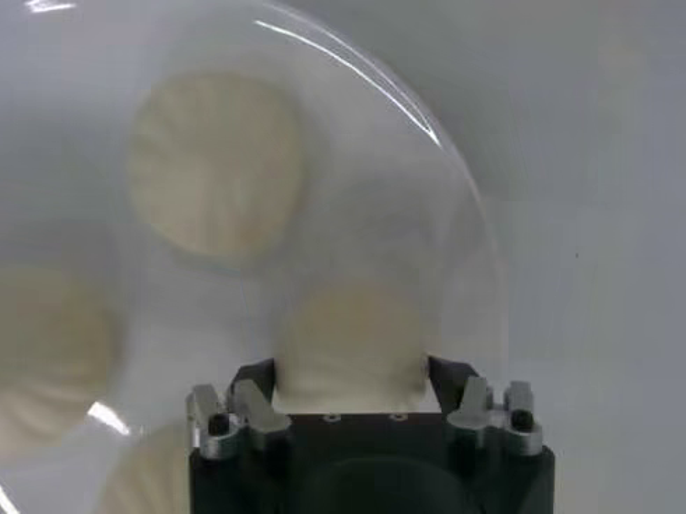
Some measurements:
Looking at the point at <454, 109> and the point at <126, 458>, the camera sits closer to the point at <126, 458>.
